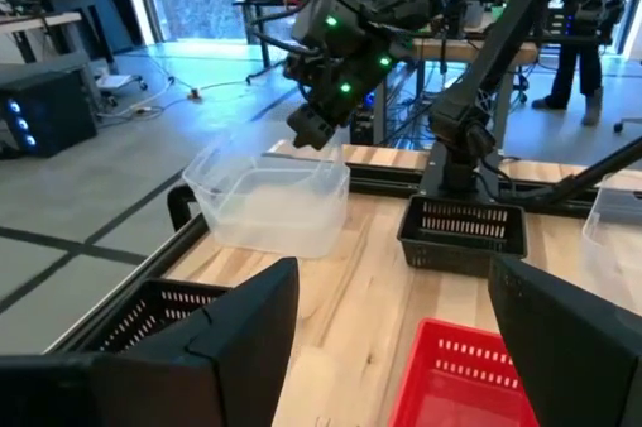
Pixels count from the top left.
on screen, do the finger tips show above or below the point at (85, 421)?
above

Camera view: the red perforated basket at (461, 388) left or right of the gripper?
right

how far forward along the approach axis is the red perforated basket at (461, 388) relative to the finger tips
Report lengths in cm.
20.6

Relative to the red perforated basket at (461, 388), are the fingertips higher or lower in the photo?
higher

